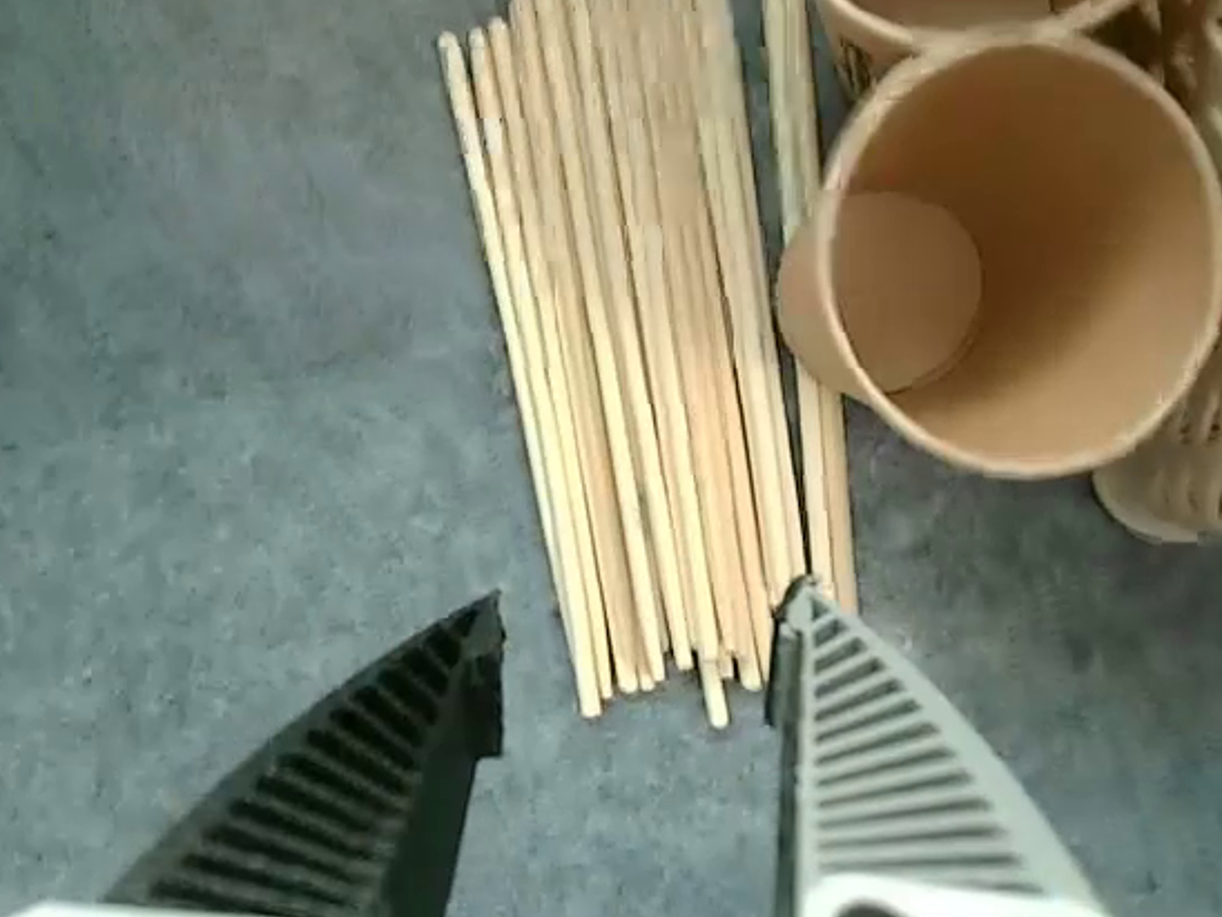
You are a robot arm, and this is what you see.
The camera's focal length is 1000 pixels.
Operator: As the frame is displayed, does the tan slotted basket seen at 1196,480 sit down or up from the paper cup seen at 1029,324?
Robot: down
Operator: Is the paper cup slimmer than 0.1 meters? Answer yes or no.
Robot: yes
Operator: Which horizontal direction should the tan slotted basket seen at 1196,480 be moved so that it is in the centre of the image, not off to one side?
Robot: left
